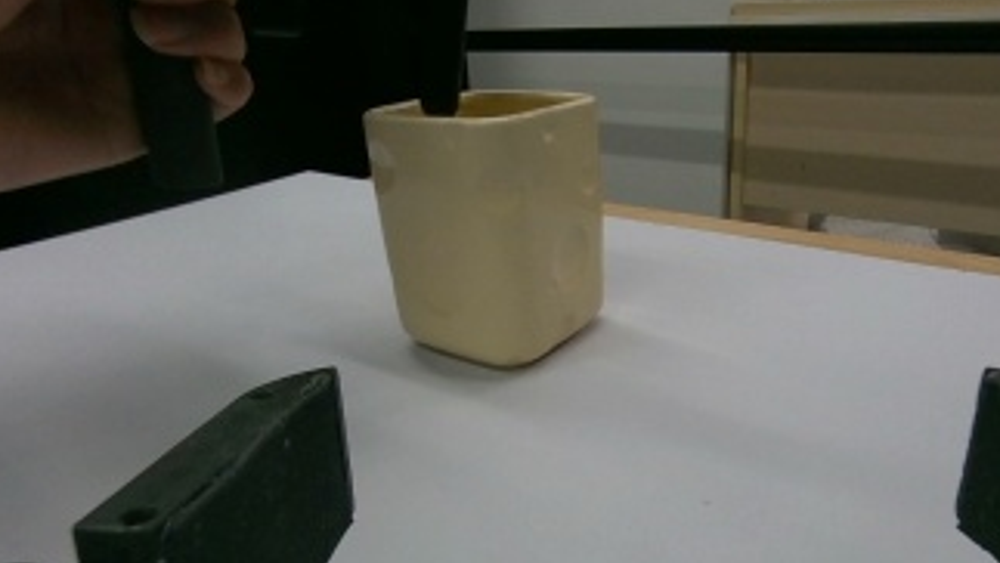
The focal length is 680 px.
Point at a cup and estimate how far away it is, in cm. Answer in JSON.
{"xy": [487, 177], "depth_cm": 25.7}
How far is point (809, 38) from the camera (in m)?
1.042
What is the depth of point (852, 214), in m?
1.442
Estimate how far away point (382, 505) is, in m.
0.227
